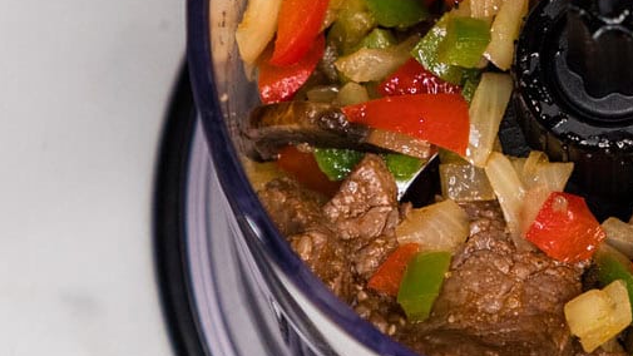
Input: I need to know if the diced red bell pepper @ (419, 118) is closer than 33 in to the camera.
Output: Yep.
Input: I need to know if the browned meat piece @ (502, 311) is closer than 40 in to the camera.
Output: Yep.
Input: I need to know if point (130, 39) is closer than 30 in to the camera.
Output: Yep.
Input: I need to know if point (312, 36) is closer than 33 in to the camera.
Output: Yep.
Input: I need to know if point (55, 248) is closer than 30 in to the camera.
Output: Yep.
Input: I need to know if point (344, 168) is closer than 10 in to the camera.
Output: Nope.
